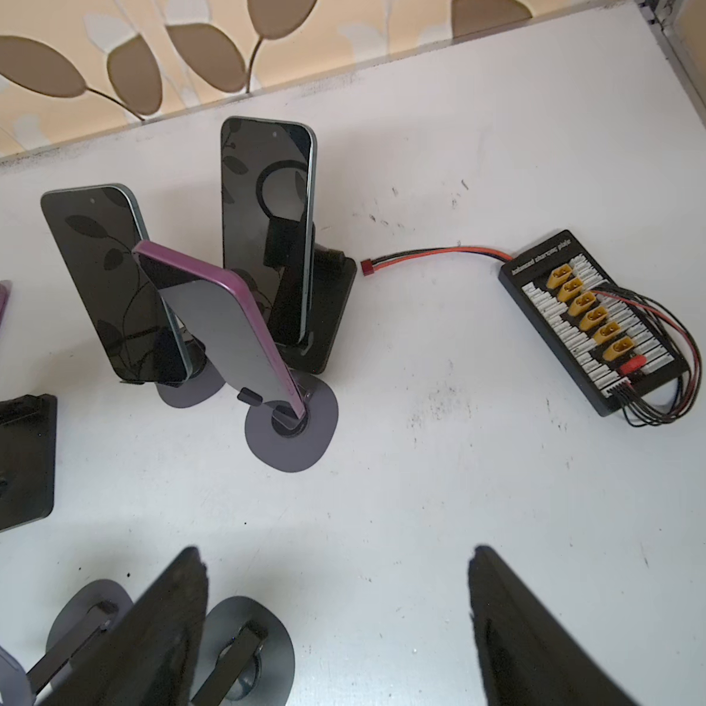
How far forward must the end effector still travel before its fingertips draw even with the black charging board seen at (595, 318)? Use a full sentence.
The forward distance from the fingertips along the gripper's axis to the black charging board seen at (595, 318) is 0.231 m.
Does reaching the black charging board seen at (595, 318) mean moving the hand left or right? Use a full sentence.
To line up with the black charging board seen at (595, 318), the gripper must shift right.
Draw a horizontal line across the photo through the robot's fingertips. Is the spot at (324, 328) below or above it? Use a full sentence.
In the photo, the spot at (324, 328) is above the robot's fingertips.
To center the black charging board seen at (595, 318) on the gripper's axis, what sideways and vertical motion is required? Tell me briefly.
You'd move 0.208 m right and 0.036 m down.
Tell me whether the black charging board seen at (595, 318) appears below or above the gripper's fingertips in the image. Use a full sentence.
The black charging board seen at (595, 318) appears above the gripper's fingertips in the image.
